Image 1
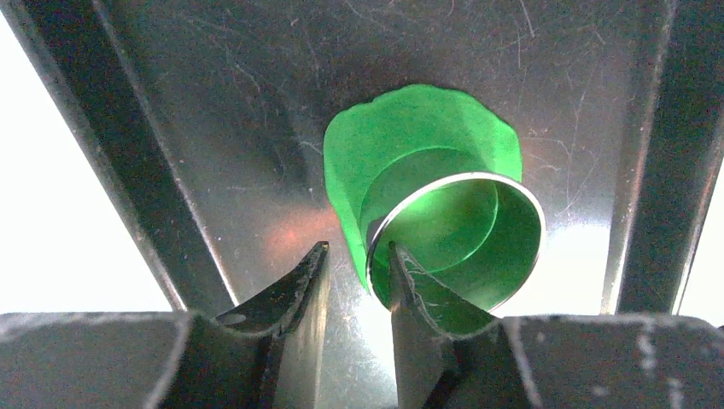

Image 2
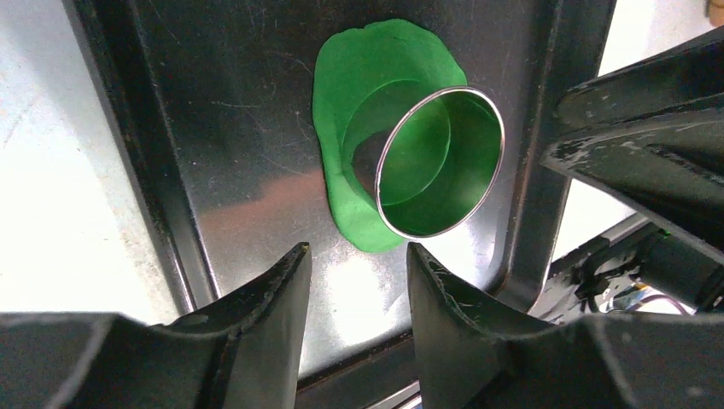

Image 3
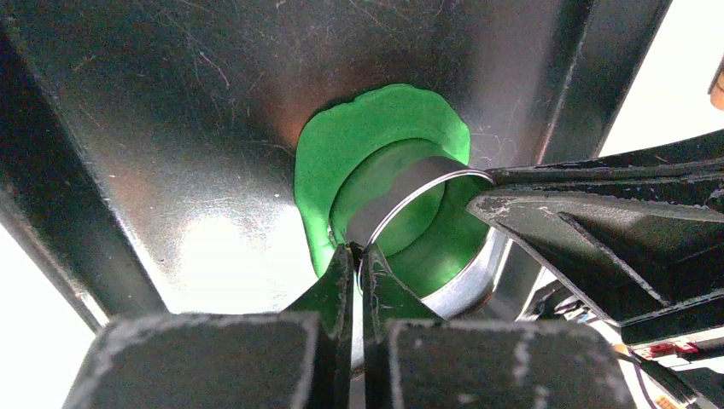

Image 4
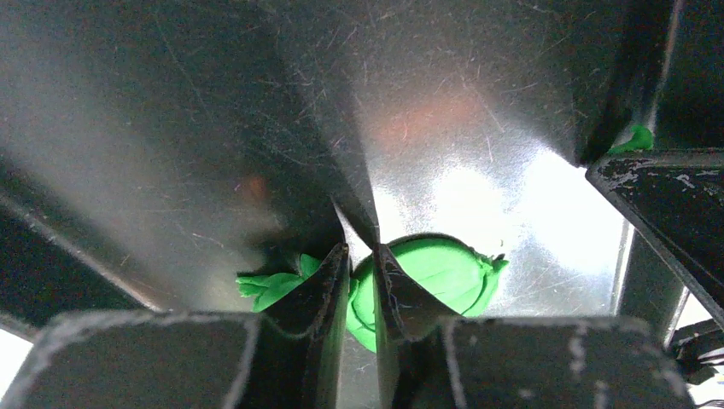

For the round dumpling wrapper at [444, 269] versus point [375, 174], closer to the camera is point [375, 174].
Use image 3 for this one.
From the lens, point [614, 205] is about 5 in away.
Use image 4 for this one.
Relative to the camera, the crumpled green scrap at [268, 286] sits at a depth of 6 in.
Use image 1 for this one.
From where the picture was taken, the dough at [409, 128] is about 6 in away.
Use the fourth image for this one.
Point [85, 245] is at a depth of 5 in.
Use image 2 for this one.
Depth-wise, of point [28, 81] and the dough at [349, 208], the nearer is point [28, 81].
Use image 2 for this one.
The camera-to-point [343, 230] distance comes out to 8 in.
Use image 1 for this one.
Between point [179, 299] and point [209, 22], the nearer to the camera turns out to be point [209, 22].
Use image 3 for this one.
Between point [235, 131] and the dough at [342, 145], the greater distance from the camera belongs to the dough at [342, 145].
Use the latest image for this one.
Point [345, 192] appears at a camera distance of 5 in.
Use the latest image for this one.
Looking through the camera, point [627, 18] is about 4 in away.
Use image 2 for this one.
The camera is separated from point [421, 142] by 8 in.
